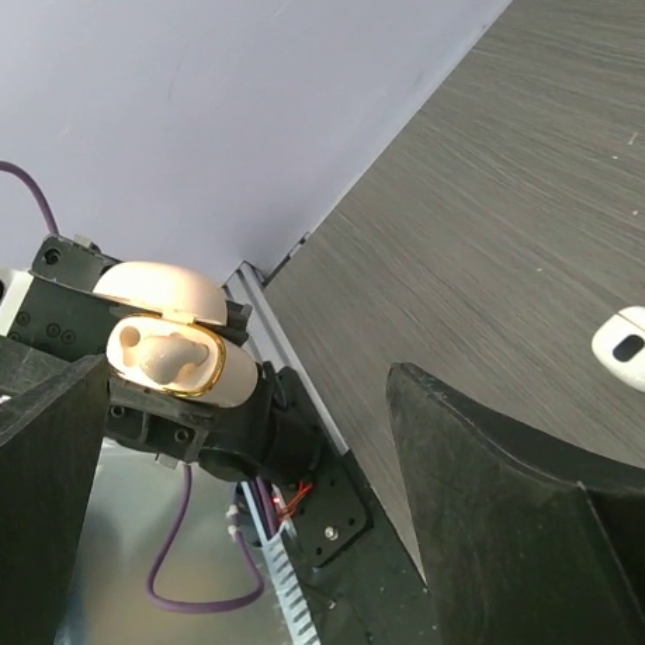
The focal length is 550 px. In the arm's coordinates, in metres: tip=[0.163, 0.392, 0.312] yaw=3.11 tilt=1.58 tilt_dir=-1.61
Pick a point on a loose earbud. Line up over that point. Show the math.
Loose earbud: at (166, 356)
Going straight down, the gripper lands at: (629, 580)
Error right in the image ≈ -0.021 m
Error up in the image ≈ 0.010 m
Image right, in the arm's axes = (cos(yaw), sin(yaw)) = (cos(3.11), sin(3.11)) = (-1.000, 0.032)
Image up, in the arm's axes = (-sin(yaw), cos(yaw)) = (-0.032, -1.000)
Move = error right × image right + error up × image up = -0.021 × (-1.000, 0.032) + 0.010 × (-0.032, -1.000) = (0.021, -0.011) m
Goal = tip + move = (0.163, 0.392) + (0.021, -0.011) = (0.184, 0.381) m
Length of the move = √(0.021² + (-0.011)²) = 0.024 m
Lined up before moving (within 0.02 m)? 0.024 ≥ 0.02, so no
